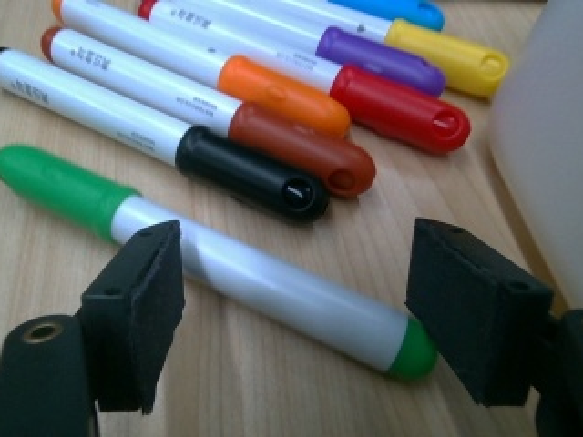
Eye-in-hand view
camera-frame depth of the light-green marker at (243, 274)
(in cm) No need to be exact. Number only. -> 10
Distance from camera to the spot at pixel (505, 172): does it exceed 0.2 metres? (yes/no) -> No.
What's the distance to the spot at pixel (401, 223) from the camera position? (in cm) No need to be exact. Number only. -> 13
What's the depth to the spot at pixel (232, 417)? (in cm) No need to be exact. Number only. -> 9
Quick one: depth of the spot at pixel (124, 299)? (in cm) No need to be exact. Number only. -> 6
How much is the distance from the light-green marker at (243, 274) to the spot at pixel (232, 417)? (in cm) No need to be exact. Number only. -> 3
